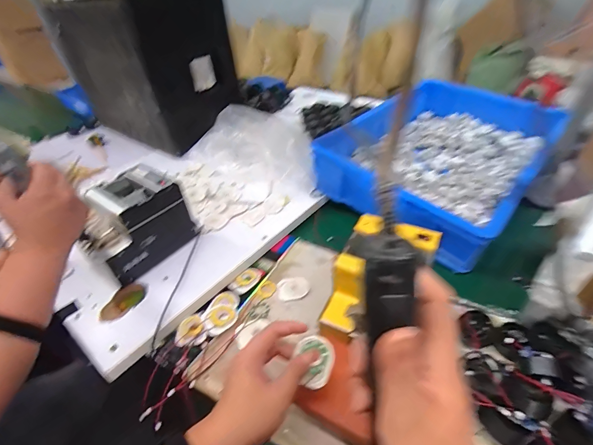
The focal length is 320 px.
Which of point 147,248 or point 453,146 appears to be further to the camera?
point 453,146

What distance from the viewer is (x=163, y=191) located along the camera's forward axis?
0.597m

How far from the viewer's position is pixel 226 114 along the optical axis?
32.70 inches

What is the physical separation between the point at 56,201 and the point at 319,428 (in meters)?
0.457

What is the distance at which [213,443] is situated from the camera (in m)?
0.322

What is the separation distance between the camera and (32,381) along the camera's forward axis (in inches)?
25.15

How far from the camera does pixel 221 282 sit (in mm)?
608

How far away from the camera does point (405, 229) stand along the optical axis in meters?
0.488

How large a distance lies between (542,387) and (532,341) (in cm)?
8.2

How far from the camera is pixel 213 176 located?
860 millimetres

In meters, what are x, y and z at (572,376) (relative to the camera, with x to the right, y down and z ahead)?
(0.357, 0.199, 0.416)

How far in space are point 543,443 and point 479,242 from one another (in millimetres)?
293

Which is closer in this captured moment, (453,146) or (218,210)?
(218,210)

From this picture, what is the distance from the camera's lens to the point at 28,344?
424 mm

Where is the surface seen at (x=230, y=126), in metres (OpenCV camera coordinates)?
(-0.170, -0.248, 0.834)

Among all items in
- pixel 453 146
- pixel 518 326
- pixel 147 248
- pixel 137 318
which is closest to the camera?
pixel 518 326

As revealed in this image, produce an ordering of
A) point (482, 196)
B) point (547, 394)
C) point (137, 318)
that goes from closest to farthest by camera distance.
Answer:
point (547, 394)
point (137, 318)
point (482, 196)

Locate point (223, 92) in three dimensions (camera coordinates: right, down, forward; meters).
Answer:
(-0.232, -0.414, 1.028)

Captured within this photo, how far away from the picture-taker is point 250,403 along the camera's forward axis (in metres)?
0.341

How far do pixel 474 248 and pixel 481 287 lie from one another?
0.225m

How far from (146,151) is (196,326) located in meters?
0.716

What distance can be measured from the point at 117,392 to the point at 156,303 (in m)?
0.192
